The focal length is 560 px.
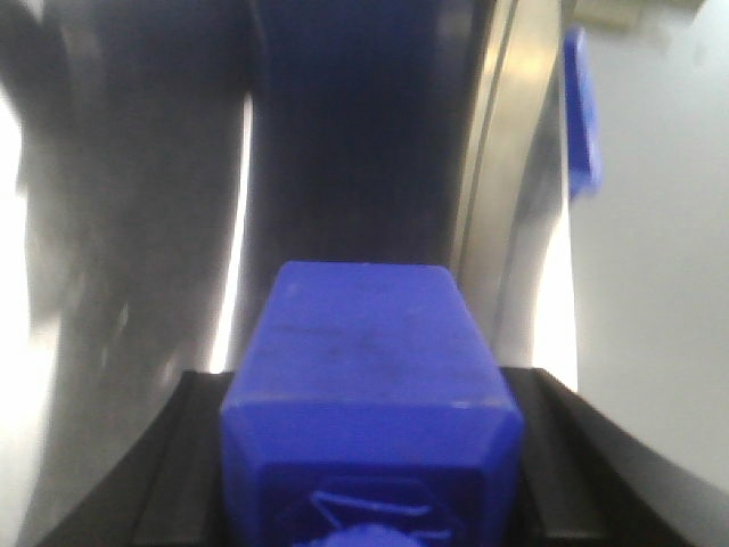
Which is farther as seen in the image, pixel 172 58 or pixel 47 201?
pixel 172 58

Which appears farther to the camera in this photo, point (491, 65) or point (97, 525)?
point (491, 65)

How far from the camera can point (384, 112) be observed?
1.161 feet

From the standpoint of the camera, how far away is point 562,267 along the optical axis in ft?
0.95

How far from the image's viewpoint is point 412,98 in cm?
36.1

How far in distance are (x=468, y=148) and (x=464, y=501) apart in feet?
0.94

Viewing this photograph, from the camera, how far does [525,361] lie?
257mm

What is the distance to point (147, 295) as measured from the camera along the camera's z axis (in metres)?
0.28

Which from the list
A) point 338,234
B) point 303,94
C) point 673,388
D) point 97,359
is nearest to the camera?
point 97,359

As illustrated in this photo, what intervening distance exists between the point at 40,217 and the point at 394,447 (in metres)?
0.30

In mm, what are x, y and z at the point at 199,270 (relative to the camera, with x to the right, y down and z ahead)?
(-85, 8, 293)

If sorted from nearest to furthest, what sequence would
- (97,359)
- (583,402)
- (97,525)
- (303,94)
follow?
(97,525), (583,402), (97,359), (303,94)

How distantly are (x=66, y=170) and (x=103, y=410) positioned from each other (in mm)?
151

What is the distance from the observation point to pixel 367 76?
0.37 metres

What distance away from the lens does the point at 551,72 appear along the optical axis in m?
0.37

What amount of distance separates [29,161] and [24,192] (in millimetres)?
24

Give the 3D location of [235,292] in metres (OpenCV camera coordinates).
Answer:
(-0.065, 0.019, 0.286)

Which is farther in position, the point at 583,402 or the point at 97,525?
the point at 583,402

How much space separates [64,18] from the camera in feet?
1.31

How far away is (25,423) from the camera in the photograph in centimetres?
25.2

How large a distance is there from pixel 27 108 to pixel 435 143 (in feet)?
0.83

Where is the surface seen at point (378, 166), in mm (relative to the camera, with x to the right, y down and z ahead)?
(8, -52, 332)

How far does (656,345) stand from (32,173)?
1.11 meters
